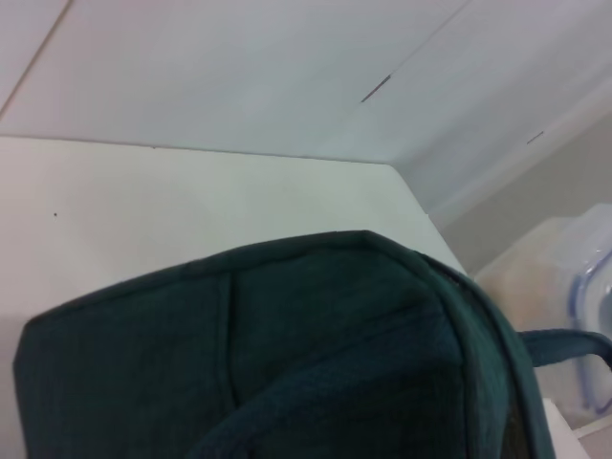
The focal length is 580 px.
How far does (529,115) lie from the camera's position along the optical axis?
3.316 feet

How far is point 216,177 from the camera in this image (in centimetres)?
57.2

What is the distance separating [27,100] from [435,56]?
41.7 centimetres

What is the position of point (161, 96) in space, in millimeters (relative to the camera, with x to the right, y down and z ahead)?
(-109, -107, 458)

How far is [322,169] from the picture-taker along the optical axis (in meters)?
0.75

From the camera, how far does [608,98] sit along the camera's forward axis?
3.828ft

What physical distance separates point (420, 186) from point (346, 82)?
549 mm

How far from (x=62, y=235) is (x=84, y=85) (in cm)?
10.5

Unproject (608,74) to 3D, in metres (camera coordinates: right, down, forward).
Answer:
(0.532, -0.273, 1.014)

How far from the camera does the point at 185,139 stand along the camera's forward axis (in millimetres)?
539

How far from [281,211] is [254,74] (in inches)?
6.84

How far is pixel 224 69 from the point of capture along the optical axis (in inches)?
18.32

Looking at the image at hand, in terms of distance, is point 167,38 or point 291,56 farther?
point 291,56

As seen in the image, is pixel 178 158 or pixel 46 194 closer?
pixel 46 194

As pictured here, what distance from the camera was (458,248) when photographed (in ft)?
4.87

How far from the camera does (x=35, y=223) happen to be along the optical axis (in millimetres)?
395

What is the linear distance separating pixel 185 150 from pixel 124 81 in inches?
5.48

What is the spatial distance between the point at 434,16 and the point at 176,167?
0.28 meters

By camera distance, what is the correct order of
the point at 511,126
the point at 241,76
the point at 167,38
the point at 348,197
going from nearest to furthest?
the point at 167,38 → the point at 241,76 → the point at 348,197 → the point at 511,126

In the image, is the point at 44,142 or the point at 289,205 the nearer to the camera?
the point at 44,142

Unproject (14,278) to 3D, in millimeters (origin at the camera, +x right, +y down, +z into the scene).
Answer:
(-175, 29, 362)

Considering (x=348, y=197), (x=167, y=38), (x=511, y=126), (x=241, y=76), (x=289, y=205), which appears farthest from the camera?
(x=511, y=126)

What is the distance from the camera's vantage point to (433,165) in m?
1.02
